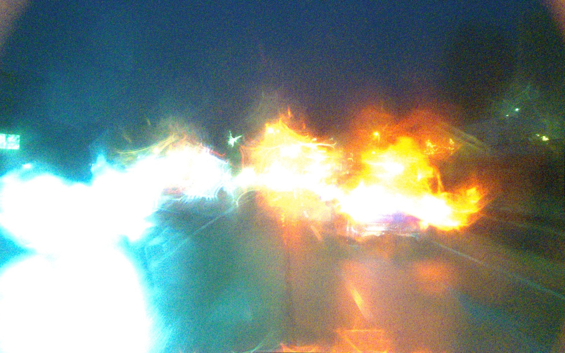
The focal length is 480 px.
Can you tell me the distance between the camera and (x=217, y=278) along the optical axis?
23.2 feet

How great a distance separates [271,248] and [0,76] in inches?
786

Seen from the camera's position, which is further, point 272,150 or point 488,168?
point 272,150

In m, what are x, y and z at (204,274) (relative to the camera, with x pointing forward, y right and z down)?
(7.16, -1.24, 1.45)

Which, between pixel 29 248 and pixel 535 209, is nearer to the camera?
pixel 29 248

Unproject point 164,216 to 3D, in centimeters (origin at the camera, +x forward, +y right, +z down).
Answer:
(1415, -366, 121)

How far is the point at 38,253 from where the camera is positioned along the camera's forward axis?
941cm

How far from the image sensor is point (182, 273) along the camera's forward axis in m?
7.13

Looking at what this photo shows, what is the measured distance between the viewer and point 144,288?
256 inches

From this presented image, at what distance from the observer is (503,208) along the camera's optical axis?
23315mm

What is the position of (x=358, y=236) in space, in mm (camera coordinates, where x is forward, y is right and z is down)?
(9302, 1397, 1162)

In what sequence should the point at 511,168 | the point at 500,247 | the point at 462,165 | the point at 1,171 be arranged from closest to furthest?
the point at 500,247 < the point at 511,168 < the point at 462,165 < the point at 1,171

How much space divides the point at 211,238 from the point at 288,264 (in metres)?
3.49

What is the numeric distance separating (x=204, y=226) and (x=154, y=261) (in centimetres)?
541

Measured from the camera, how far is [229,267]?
769 centimetres

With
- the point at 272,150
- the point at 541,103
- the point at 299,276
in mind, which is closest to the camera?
the point at 299,276

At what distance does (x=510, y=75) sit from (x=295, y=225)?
22.2 ft

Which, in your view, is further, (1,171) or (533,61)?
(1,171)

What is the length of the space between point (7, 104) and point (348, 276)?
2201cm

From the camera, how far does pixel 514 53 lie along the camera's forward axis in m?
11.6

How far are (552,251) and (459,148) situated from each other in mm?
22849

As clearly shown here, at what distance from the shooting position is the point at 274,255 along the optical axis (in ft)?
29.2

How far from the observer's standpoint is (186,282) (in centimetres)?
672
